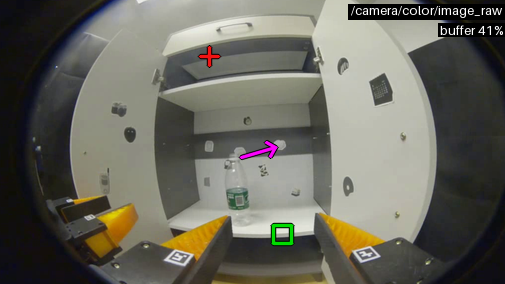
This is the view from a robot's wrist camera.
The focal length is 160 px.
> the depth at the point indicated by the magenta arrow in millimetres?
586 millimetres
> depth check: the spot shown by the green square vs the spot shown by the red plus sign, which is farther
the spot shown by the red plus sign
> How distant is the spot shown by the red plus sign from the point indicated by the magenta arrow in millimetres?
458 millimetres
